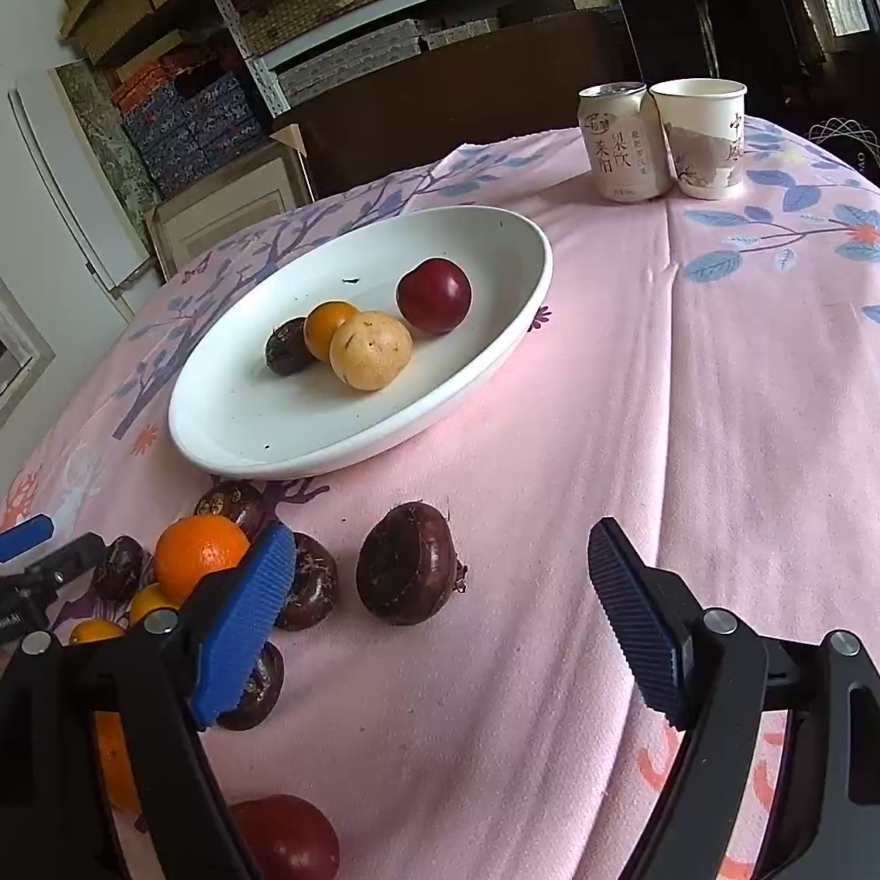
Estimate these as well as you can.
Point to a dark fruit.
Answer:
(406, 562)
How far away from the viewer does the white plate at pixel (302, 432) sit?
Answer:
9.8 inches
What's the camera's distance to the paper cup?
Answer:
10.0 inches
